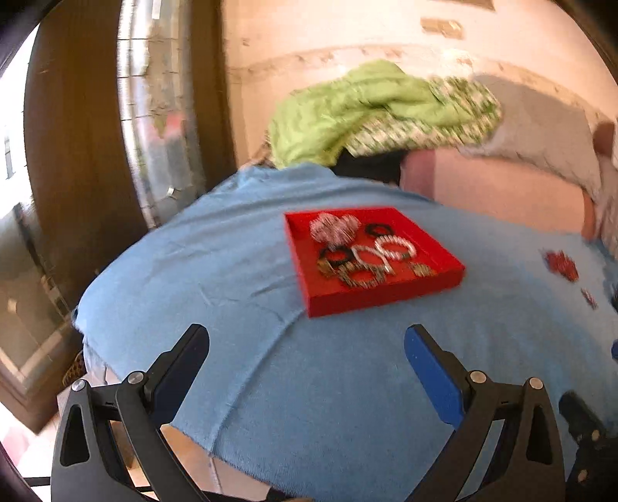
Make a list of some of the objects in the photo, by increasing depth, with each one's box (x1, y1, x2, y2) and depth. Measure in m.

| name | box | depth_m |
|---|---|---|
| blue tablecloth | [76, 164, 618, 502] | 0.175 |
| red tray | [284, 207, 465, 317] | 0.253 |
| silver bracelet | [375, 236, 416, 261] | 0.364 |
| black hair tie | [319, 245, 354, 269] | 0.375 |
| pink scrunchie | [310, 213, 361, 248] | 0.400 |
| black hair tie | [365, 223, 395, 237] | 0.451 |
| green blanket | [268, 60, 501, 168] | 0.675 |

